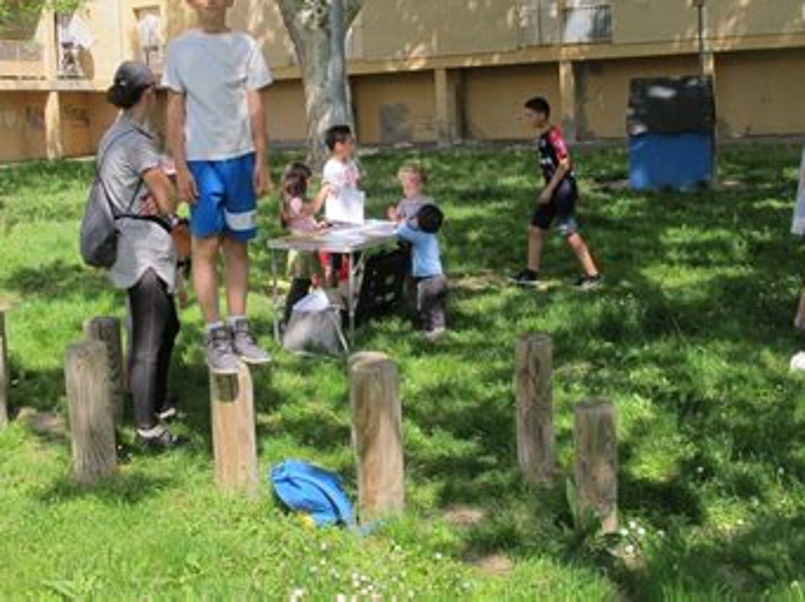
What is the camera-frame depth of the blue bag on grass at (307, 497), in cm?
479.7
